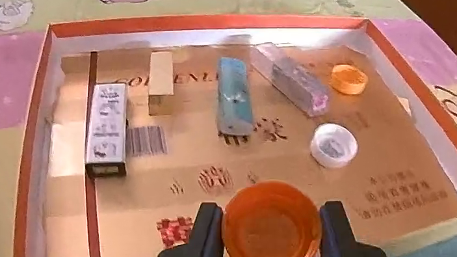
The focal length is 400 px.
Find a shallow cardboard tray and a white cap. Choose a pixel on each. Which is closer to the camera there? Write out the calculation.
Shallow cardboard tray: pixel (433, 229), depth ≈ 21.3 cm
White cap: pixel (333, 146), depth ≈ 27.9 cm
Compare the depths: 21.3 < 27.9
Closer: shallow cardboard tray
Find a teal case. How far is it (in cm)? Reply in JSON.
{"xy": [233, 97], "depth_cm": 28.3}
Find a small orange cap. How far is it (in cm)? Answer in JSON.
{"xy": [349, 79], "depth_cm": 33.4}
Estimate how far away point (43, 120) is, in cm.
24.3
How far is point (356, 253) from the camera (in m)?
0.09
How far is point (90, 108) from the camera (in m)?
0.27
